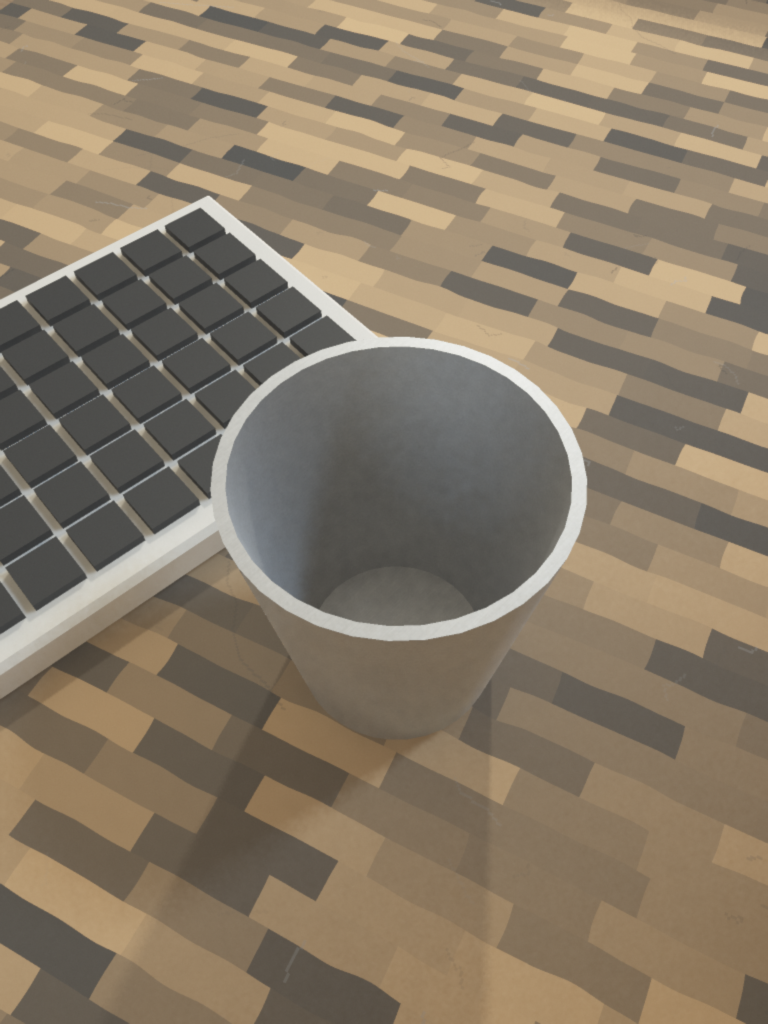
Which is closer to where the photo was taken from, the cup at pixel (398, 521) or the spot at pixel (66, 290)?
The cup at pixel (398, 521)
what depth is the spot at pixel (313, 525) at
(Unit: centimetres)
23.8 cm
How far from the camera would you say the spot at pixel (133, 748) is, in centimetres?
24.1 cm
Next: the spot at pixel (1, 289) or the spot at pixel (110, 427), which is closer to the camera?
The spot at pixel (110, 427)
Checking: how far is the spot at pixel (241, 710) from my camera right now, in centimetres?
24.6 cm
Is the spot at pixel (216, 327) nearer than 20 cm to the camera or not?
Nope
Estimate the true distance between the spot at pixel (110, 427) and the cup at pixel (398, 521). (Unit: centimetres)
9.7 cm
